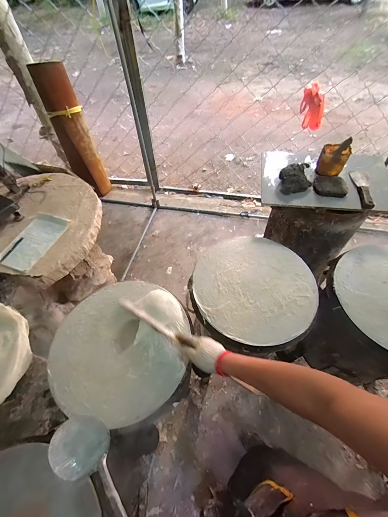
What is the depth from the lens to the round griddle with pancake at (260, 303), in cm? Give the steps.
Edge pixels: (189, 296), (319, 296)
Actual size parallel to the image plane ≈ 42.2 cm
Size in pixels = 319 - 189 = 130 px
Focal length ≈ 230 px
Distance from the camera = focal length * actual size / size in pixels = 230 * 42.2 / 130 = 74.7 cm
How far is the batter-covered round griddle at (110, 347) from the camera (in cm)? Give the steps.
Edge pixels: (119, 282), (120, 432)
Actual size parallel to the image plane ≈ 42.4 cm
Size in pixels = sqrt((120 - 119)^2 + (432 - 282)^2) = 150 px
Distance from the camera = focal length * actual size / size in pixels = 230 * 42.4 / 150 = 65.0 cm
